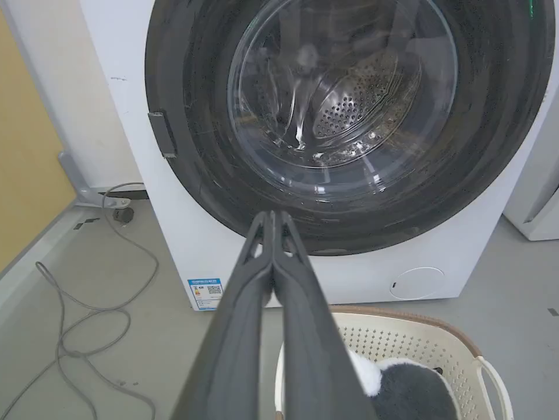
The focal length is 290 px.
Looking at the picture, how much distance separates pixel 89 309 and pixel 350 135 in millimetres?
763

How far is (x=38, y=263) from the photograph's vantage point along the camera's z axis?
0.860 meters

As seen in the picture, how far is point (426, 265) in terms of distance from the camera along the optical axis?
569 mm

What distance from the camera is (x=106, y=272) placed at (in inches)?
32.63

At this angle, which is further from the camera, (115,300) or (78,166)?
(78,166)

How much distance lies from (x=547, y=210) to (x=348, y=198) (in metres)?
0.631

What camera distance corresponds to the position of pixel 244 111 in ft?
1.345

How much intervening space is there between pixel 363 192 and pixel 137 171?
88.9 centimetres

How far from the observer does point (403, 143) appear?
1.443 ft

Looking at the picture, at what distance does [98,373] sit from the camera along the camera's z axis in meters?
0.595

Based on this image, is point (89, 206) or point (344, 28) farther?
point (89, 206)

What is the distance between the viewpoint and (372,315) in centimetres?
49.5

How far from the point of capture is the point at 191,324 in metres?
0.671

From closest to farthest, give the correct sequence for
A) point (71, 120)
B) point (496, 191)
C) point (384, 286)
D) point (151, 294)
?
point (496, 191) → point (384, 286) → point (151, 294) → point (71, 120)

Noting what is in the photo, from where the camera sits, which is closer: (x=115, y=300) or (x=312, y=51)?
(x=312, y=51)

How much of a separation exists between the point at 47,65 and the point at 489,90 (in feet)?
3.642

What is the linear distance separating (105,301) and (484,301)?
3.089 feet

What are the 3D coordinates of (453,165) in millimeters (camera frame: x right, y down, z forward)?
(247, -62, 400)

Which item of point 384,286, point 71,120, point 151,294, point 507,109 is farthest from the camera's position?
point 71,120

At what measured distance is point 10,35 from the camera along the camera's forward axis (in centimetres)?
73.7

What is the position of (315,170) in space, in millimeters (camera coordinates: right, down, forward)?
(60, -67, 482)

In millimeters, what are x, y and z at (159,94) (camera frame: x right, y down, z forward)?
(-148, -140, 341)

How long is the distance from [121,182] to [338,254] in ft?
3.052
